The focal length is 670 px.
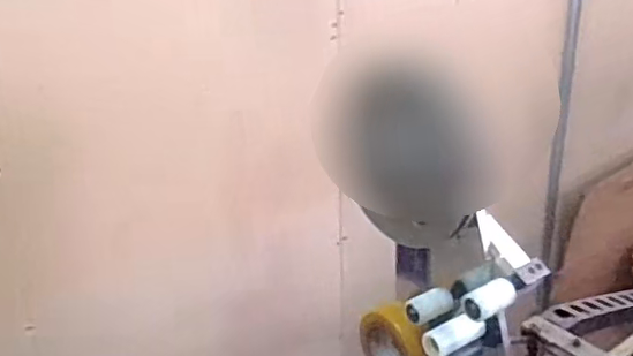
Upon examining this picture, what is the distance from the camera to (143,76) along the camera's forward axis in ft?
3.630

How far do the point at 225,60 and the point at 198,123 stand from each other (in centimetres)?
12.6

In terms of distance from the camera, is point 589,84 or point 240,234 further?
point 589,84

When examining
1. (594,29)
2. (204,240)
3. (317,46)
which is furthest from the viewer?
(594,29)

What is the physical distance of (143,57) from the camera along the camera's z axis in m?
1.087

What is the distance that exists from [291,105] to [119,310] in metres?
0.510

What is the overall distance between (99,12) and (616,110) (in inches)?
59.30

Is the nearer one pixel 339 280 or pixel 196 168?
pixel 196 168

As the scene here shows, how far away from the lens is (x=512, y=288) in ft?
2.587

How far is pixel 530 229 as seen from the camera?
5.643 ft

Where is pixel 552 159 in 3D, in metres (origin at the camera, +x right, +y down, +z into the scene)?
(0.602, -0.047, 1.698)

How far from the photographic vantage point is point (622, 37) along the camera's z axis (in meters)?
1.864

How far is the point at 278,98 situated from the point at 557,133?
822 millimetres

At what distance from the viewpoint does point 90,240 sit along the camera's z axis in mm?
1208

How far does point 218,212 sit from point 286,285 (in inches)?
8.93

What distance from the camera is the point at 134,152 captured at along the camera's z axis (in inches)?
46.31

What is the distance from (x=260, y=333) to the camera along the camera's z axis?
1448 millimetres

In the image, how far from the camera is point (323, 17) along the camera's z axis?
118.1 cm

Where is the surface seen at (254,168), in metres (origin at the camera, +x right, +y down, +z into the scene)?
(-0.119, -0.018, 1.289)

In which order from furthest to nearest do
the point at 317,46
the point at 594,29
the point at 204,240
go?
the point at 594,29 → the point at 204,240 → the point at 317,46

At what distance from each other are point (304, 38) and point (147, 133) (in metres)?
0.321

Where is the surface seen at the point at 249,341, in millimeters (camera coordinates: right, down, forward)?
(-143, 350, 1444)

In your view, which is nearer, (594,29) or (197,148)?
(197,148)
